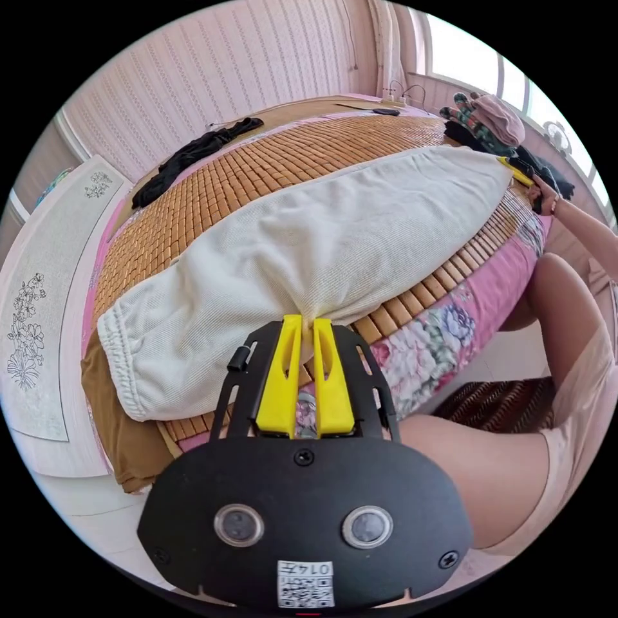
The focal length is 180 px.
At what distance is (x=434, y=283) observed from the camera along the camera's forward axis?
0.235 m

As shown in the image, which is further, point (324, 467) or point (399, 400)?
point (399, 400)

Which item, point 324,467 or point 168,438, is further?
point 168,438

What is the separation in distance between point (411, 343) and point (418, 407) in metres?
0.096

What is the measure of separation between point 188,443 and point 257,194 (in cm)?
53.1

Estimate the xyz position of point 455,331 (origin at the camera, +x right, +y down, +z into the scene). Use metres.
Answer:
(0.211, 0.024, 0.213)

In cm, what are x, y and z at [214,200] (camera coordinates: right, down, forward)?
(-26.4, -31.4, 39.6)

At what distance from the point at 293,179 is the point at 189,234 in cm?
29.0

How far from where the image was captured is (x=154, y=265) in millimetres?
356

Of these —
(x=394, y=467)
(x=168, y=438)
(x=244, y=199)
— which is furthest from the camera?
(x=244, y=199)

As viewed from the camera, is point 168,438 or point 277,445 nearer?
point 277,445

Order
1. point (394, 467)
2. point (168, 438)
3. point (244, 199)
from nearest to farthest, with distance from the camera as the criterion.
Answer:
point (394, 467) → point (168, 438) → point (244, 199)

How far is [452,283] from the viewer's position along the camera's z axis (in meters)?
0.230

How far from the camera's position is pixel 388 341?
223mm

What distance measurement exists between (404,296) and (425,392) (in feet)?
0.458

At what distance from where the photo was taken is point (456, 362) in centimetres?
20.9

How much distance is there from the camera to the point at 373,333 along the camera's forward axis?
0.229m

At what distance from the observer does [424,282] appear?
9.37 inches

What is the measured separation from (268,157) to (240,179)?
0.143 metres

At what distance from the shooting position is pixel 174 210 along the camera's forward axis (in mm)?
437

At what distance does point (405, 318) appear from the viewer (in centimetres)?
22.8

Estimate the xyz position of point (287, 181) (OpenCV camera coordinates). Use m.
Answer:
(-0.056, -0.323, 0.368)

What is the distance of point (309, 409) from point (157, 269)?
467 millimetres
